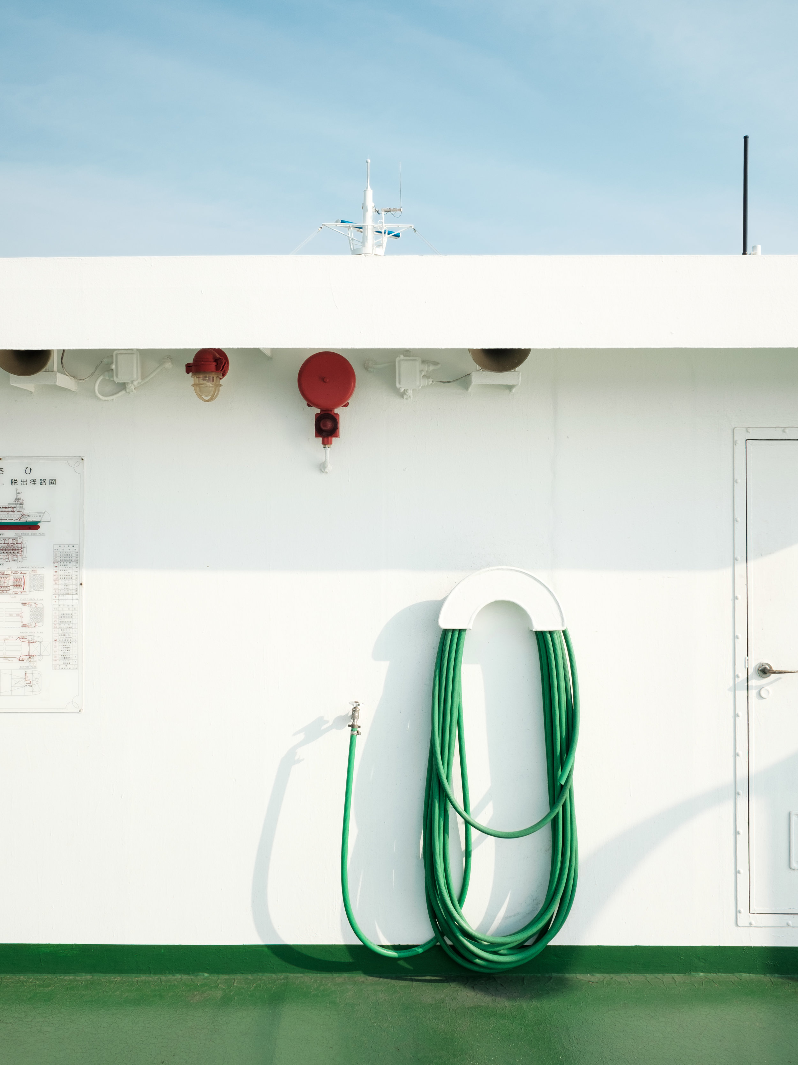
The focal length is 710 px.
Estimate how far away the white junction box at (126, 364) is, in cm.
252.1
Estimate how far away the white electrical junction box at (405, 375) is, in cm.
250.2
